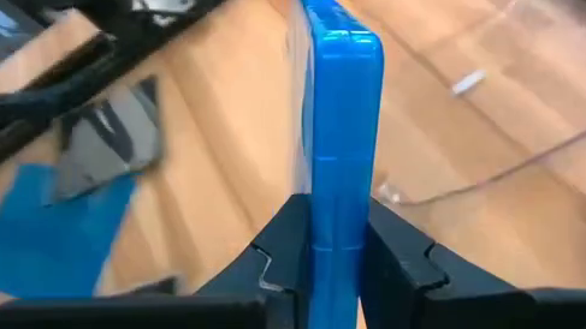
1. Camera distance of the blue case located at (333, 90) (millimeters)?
76
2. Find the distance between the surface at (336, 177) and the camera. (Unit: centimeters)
8.3
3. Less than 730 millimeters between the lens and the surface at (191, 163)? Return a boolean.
true
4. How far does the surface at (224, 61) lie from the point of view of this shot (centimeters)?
44.8
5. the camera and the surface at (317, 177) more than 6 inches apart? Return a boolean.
false
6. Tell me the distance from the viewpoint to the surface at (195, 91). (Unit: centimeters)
44.3
